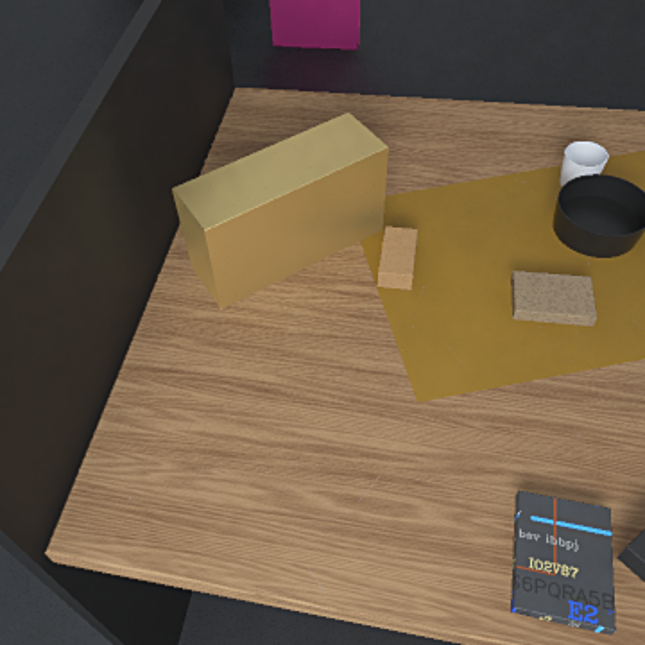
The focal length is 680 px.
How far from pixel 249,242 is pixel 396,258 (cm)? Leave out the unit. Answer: 17.2
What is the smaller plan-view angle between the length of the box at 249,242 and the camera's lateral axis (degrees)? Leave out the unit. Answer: 33
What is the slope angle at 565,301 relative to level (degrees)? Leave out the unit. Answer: 0
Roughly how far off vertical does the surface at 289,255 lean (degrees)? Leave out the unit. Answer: 0
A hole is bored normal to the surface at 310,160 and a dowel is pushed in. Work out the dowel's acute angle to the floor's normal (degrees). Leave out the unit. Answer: 0
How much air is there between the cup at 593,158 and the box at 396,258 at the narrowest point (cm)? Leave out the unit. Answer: 20.8
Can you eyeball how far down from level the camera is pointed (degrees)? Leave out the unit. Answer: 53
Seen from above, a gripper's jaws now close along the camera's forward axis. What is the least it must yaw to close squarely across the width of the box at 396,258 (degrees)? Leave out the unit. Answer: 81
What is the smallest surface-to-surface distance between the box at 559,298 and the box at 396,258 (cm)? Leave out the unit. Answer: 11.0
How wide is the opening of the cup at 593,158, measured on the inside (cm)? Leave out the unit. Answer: 4.7
